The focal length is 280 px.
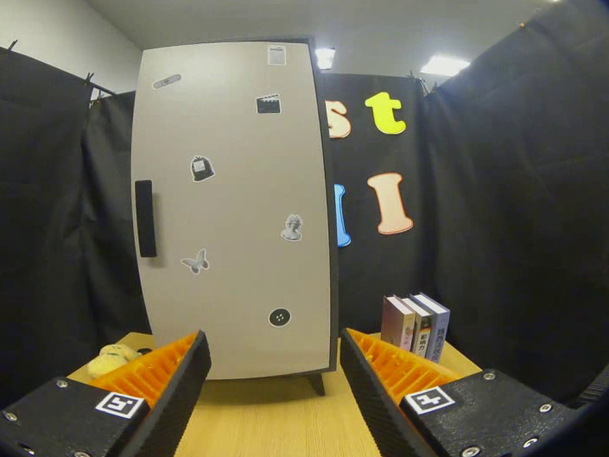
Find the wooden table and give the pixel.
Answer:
(270, 438)

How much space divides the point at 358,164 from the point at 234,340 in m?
1.484

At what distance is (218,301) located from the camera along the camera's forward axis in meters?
0.422

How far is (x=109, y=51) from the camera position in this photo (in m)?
1.525

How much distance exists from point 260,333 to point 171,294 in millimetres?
163

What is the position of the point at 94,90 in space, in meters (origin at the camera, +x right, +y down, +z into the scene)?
(-1.283, -0.981, 1.186)

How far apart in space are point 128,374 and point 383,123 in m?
1.993

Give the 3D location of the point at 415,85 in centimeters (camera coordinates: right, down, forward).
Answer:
(90.4, -125.1, 182.5)

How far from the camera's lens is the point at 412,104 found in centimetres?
178.7

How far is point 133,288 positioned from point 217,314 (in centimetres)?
78.5

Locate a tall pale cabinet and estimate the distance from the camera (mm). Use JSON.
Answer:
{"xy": [234, 210], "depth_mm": 433}

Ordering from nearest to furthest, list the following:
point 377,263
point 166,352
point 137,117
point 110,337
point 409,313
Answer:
point 166,352
point 137,117
point 409,313
point 110,337
point 377,263

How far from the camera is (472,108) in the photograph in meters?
1.138

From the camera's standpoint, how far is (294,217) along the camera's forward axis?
0.455 metres

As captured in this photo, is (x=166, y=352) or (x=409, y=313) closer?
(x=166, y=352)

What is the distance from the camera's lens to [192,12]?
5.393ft

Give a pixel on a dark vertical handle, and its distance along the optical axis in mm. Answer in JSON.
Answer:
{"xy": [145, 218], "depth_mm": 387}

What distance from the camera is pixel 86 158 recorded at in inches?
40.14

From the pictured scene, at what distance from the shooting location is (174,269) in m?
0.408

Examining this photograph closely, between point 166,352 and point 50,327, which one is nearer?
point 166,352
